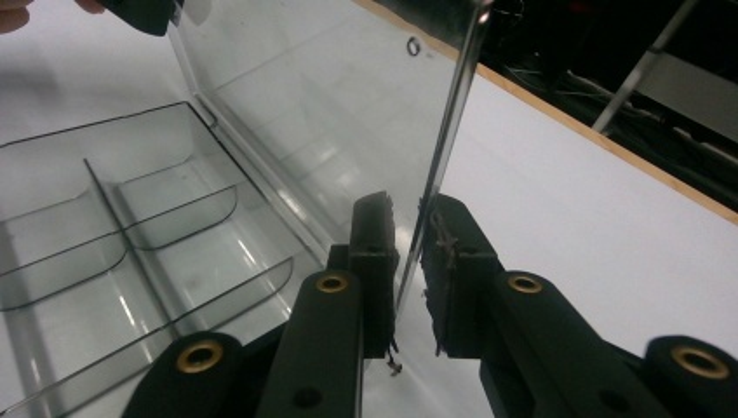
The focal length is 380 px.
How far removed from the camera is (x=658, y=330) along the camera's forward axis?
0.224 m

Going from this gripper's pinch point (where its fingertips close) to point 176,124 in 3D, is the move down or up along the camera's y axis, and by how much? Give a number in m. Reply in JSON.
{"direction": "up", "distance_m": 0.060}

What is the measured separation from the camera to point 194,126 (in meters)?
0.226

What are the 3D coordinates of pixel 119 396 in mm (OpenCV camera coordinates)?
(-102, 77, 154)

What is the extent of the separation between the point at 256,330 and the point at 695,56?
165.7 centimetres

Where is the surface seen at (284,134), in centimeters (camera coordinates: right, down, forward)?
(-3.5, -3.2, 16.0)

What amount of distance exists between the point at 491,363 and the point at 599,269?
21.9 centimetres

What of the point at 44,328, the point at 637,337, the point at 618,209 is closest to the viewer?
the point at 44,328

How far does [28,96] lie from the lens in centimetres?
27.0

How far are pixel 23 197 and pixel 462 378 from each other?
25.9 centimetres

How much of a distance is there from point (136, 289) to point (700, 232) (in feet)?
1.277

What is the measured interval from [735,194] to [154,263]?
1.973 metres

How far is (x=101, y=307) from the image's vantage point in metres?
0.177

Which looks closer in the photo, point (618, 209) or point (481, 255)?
point (481, 255)

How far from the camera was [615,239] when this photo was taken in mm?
271

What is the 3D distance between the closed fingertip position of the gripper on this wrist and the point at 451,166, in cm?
19.9

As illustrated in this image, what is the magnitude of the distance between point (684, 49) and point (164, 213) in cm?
166.4

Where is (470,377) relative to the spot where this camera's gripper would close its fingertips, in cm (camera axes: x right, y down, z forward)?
(4.2, 7.4, 7.3)

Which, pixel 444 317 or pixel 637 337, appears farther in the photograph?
pixel 637 337

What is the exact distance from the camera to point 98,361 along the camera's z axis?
0.502 feet

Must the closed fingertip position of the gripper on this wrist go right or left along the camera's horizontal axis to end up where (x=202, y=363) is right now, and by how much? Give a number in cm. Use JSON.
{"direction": "left", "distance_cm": 3.5}

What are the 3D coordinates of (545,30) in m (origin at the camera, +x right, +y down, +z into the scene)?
(0.786, -0.792, 1.654)

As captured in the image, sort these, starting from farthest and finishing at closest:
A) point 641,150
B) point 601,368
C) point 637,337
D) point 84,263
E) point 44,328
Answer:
point 641,150
point 637,337
point 84,263
point 44,328
point 601,368

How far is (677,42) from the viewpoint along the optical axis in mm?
1258

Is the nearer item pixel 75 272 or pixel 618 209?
pixel 75 272

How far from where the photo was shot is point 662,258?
0.267 meters

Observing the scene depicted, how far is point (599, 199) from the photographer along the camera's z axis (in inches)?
11.83
